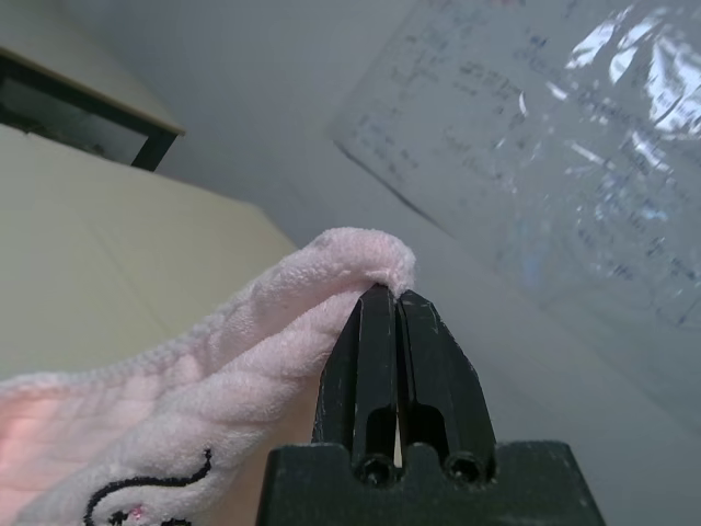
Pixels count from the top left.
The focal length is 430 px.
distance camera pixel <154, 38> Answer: 1.710 meters.
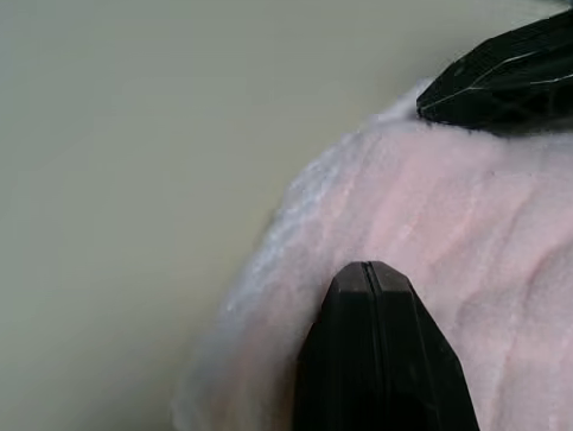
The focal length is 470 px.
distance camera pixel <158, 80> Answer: 0.231 meters.
